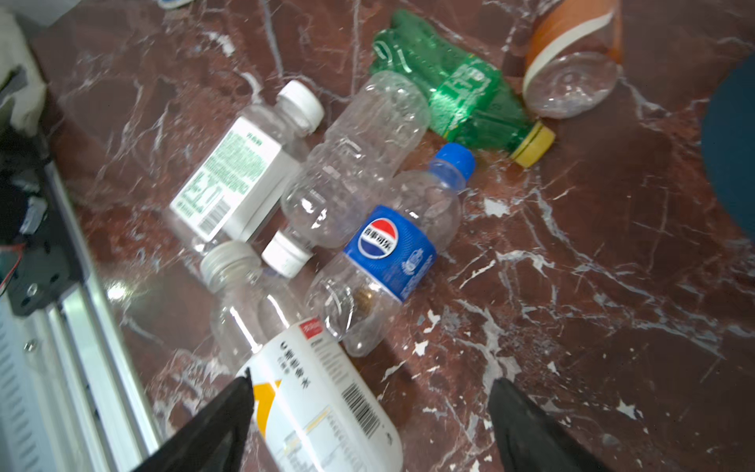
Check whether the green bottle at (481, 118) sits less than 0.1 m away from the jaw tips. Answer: no
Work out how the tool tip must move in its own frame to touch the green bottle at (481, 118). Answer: right by 0.088 m / up by 0.072 m / forward by 0.154 m
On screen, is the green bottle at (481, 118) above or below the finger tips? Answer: above
